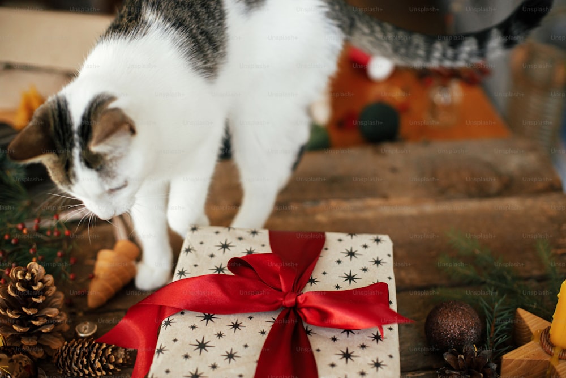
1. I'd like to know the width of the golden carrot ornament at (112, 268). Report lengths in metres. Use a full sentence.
The width across the golden carrot ornament at (112, 268) works out to 0.045 metres.
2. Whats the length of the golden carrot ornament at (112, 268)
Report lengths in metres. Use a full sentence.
The object referred to as the golden carrot ornament at (112, 268) is roughly 0.097 metres long.
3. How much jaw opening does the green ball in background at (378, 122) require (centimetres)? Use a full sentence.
Edge to edge, the green ball in background at (378, 122) spans 6.2 centimetres.
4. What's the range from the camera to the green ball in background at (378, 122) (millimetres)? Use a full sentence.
Along the camera's viewing axis, the green ball in background at (378, 122) is 1064 millimetres out.
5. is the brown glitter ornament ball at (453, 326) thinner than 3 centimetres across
no
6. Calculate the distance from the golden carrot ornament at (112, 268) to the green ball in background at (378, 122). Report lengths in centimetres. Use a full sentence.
The golden carrot ornament at (112, 268) and the green ball in background at (378, 122) are 47.9 centimetres apart.
